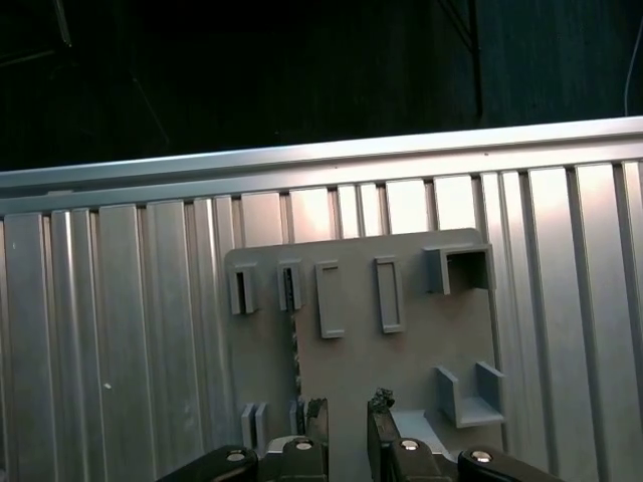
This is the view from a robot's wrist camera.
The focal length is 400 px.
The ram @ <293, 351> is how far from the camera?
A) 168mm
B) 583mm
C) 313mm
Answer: C
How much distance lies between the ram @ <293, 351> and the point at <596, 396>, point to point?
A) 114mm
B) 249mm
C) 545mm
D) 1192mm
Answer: B
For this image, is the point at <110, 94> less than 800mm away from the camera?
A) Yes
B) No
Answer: B
